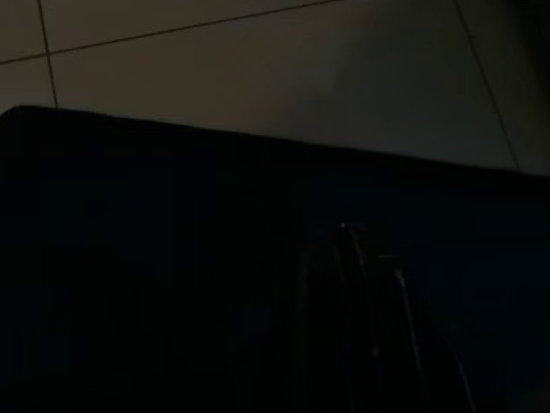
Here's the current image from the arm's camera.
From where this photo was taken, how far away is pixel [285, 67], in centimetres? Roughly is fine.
Maybe 80cm.
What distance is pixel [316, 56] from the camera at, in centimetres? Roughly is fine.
Around 80cm.
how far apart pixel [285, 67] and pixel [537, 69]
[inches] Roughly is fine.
Best guess: 15in.
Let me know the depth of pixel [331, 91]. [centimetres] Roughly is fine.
That's 79cm.
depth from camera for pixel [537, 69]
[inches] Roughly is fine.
32in.
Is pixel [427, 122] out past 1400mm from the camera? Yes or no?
No
